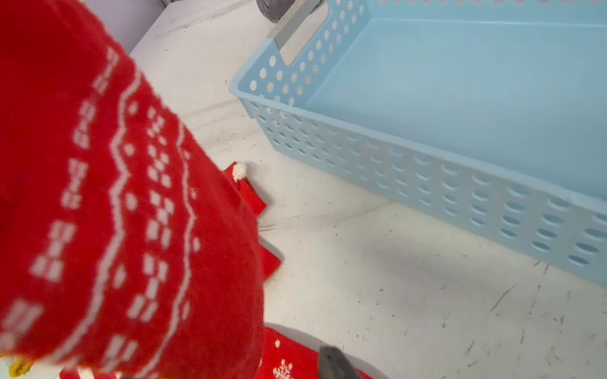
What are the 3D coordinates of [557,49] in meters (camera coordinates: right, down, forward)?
(0.193, -0.104, 0.308)

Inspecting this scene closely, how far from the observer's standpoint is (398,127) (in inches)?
12.33

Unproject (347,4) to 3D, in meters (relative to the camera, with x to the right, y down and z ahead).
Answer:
(0.042, -0.179, 0.359)

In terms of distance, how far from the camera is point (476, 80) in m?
0.315

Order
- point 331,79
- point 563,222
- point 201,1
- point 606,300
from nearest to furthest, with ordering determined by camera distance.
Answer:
point 563,222 < point 606,300 < point 331,79 < point 201,1

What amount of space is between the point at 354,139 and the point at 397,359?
0.421 feet

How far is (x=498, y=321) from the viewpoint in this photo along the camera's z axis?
22.2 centimetres

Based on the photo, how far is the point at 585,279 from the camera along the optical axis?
225mm

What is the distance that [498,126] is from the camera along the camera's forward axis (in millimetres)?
287

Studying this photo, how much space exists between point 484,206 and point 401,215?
6.4 cm

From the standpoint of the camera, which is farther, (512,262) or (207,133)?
(207,133)

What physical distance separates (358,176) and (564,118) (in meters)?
0.142

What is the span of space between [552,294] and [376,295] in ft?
0.301

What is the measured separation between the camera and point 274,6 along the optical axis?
0.448m

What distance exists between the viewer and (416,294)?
0.240m

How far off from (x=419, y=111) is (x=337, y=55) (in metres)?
0.113

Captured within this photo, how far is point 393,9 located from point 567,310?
28.5 cm

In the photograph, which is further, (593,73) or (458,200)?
(593,73)

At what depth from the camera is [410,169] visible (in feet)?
0.730

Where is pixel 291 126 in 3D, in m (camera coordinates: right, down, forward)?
(-0.012, -0.047, 0.269)

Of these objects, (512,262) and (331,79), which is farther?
(331,79)

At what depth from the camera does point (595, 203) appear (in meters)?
0.163

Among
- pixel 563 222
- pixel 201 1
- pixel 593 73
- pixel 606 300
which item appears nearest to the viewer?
pixel 563 222
